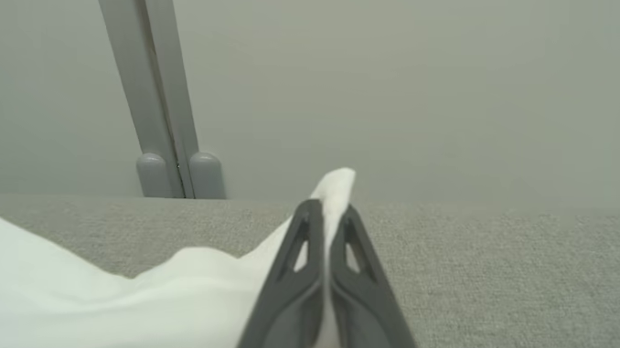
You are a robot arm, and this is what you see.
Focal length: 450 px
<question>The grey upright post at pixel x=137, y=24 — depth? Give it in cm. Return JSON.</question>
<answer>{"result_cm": 49.2}</answer>
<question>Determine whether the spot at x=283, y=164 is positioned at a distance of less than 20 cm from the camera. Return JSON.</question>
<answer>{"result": false}</answer>
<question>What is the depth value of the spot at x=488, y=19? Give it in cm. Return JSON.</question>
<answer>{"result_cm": 47.9}</answer>
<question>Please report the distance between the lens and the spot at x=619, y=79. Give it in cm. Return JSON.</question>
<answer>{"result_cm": 51.1}</answer>
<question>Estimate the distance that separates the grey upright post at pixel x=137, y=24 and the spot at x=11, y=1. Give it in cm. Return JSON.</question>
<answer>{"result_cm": 13.5}</answer>
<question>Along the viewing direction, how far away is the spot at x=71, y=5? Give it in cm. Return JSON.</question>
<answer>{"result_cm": 48.0}</answer>
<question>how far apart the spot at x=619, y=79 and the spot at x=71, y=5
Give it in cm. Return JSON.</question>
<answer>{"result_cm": 61.5}</answer>
